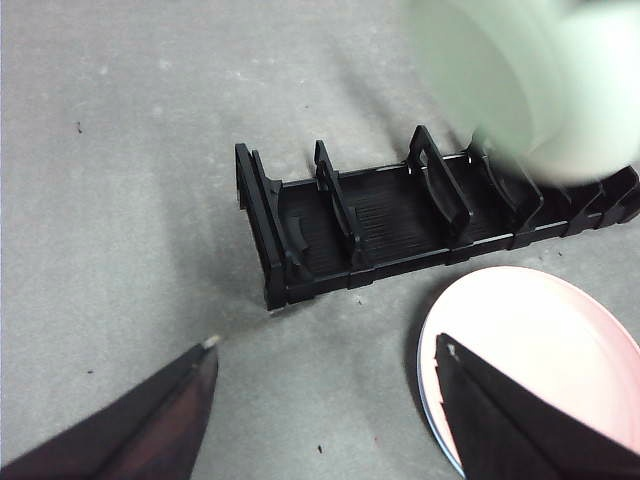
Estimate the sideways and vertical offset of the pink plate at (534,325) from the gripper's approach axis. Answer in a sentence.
The in-plane displacement from the gripper axis to the pink plate at (534,325) amounts to 7.3 inches right and 5.7 inches down.
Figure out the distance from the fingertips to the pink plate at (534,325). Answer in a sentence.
The gap from the gripper tips to the pink plate is around 13.6 inches.
